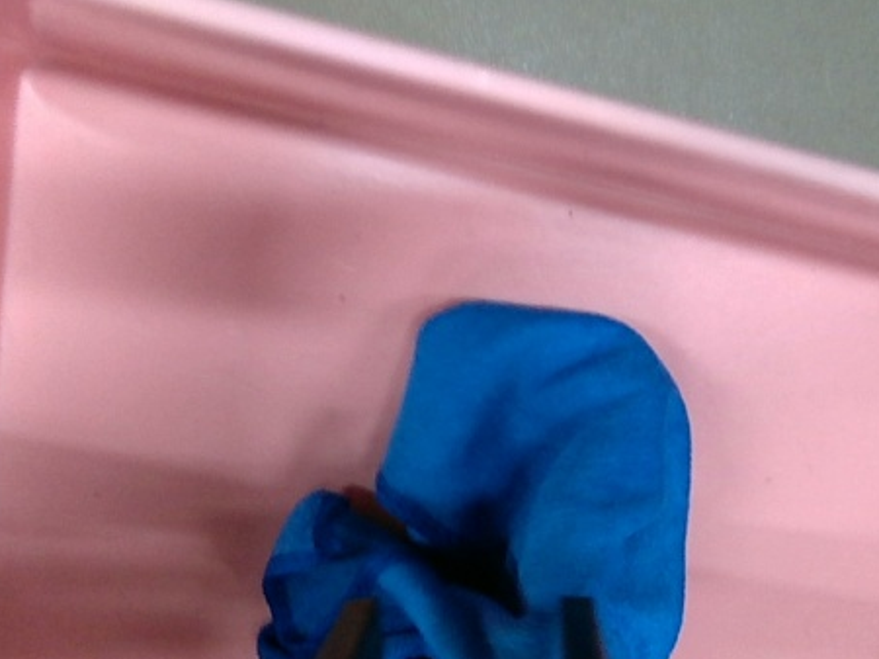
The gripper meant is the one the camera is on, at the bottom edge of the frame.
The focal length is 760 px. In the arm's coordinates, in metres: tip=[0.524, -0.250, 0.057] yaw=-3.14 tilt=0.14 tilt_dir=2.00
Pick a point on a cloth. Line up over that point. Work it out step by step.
Cloth: pixel (534, 482)
Spot straight below the gripper: (467, 557)
Offset right in the image ≈ 0.018 m
Offset up in the image ≈ 0.018 m
Image right, in the arm's axes = (cos(yaw), sin(yaw)) = (cos(-3.14), sin(-3.14)) = (-1.000, -0.002)
Image up, in the arm's axes = (-sin(yaw), cos(yaw)) = (0.002, -1.000)
Move = offset right * image right + offset up * image up = 0.018 * (-1.000, -0.002) + 0.018 * (0.002, -1.000) = (-0.018, -0.018) m
Target = tip + move = (0.524, -0.250) + (-0.018, -0.018) = (0.506, -0.268) m
Distance to move = sqrt((-0.018)^2 + (-0.018)^2) = 0.025 m
Lined up already (within 0.02 m)? 0.025 >= 0.02, so no
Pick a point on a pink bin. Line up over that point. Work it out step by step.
Pink bin: pixel (186, 214)
Spot straight below the gripper: (467, 557)
Offset right in the image ≈ -0.071 m
Offset up in the image ≈ 0.088 m
Image right, in the arm's axes = (cos(yaw), sin(yaw)) = (cos(-3.14), sin(-3.14)) = (-1.000, -0.002)
Image up, in the arm's axes = (-sin(yaw), cos(yaw)) = (0.002, -1.000)
Move = offset right * image right + offset up * image up = -0.071 * (-1.000, -0.002) + 0.088 * (0.002, -1.000) = (0.071, -0.088) m
Target = tip + move = (0.524, -0.250) + (0.071, -0.088) = (0.595, -0.338) m
Distance to move = sqrt(0.071^2 + (-0.088)^2) = 0.113 m
Lined up already (within 0.02 m)? 0.113 >= 0.02, so no
